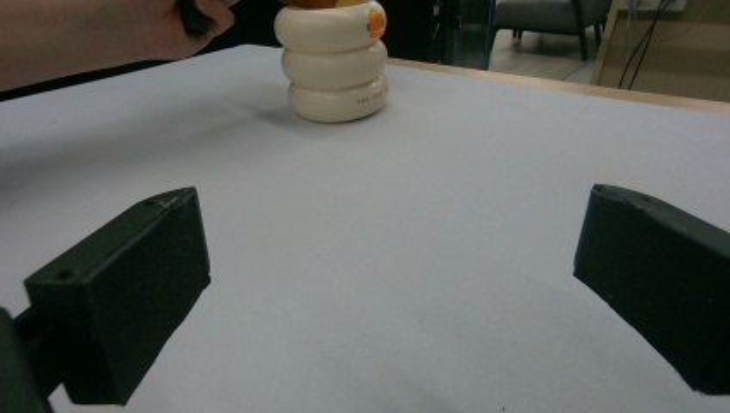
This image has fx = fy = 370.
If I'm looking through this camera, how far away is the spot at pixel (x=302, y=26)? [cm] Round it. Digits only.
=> 31
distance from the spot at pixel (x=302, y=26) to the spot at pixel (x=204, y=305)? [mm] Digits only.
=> 240
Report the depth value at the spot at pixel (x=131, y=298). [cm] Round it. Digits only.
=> 7
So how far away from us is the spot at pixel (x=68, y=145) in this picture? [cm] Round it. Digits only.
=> 37
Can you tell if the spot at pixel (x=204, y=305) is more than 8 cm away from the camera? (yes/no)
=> Yes.
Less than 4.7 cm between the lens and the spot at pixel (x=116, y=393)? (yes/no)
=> No.
